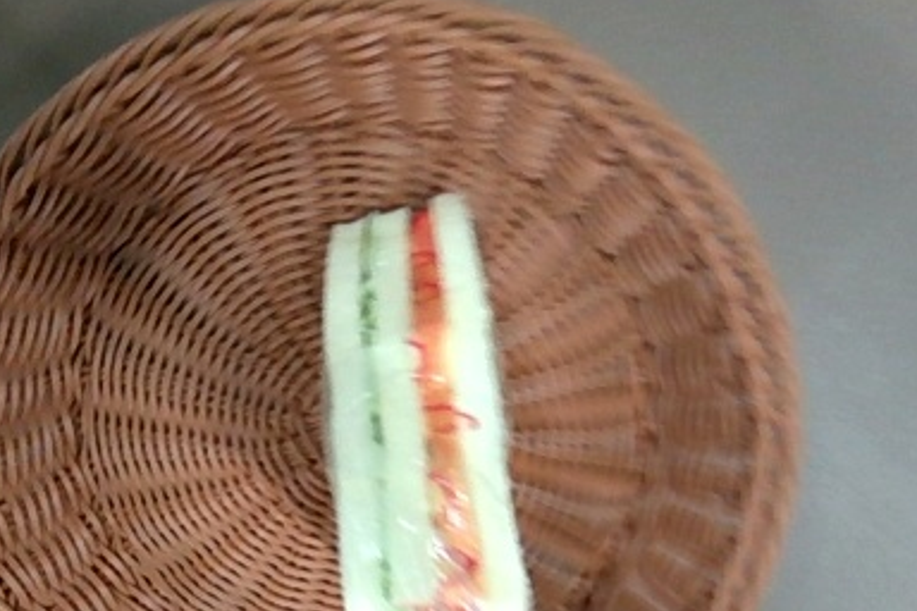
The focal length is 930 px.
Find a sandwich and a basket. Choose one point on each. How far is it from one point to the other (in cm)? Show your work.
Sandwich: at (426, 437), depth ≈ 26.0 cm
Basket: at (130, 452), depth ≈ 35.4 cm
Offset across the image ≈ 11.0 cm
Depth offset = 35.4 - 26.0 = 9.4 cm
Distance = √(offset across the image² + depth offset²) = √(11.0² + 9.4²) = 14.5 cm
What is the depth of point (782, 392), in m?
0.29
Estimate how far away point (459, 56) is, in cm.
27.5
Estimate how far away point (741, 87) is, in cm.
32.2
